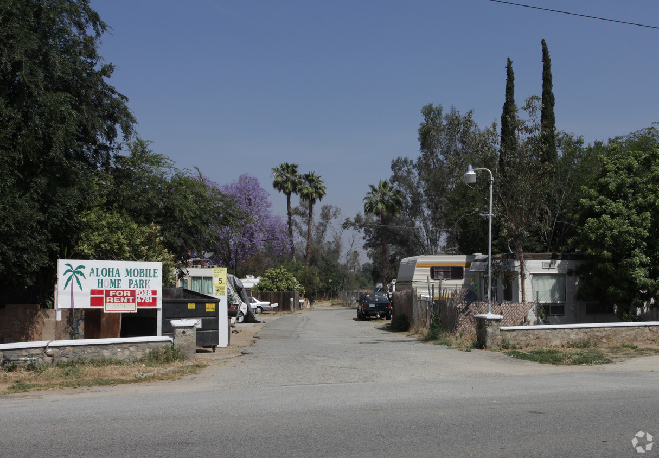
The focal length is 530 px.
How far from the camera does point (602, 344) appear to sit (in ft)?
50.2

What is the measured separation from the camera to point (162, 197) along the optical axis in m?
19.0

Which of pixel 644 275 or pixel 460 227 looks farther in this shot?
pixel 460 227

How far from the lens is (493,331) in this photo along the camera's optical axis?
48.8 feet

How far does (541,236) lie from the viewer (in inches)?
1212

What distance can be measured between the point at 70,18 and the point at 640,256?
65.3 feet

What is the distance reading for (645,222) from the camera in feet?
61.4

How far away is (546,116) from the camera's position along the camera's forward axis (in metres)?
33.2

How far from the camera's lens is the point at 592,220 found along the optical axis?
1948cm

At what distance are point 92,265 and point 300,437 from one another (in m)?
8.57

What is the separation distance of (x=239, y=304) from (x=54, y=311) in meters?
14.8

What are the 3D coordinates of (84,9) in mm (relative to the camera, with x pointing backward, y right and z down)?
(-16266, -7475, -6689)

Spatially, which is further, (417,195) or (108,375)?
(417,195)

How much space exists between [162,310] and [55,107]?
5828mm

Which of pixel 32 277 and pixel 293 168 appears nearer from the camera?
pixel 32 277

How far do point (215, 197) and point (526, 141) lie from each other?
42.1ft

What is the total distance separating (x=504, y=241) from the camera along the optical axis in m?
29.3

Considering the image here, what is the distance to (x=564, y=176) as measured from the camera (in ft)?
107

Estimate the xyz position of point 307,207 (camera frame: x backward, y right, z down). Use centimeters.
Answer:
(-7381, -300, -296)

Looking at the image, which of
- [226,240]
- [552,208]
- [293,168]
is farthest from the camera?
[293,168]

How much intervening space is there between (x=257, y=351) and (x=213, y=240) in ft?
25.2

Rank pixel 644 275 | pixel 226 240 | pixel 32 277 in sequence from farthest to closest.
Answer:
1. pixel 226 240
2. pixel 644 275
3. pixel 32 277

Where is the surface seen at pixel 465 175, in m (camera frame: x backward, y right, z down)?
(-16.50, 4.21, -1.65)
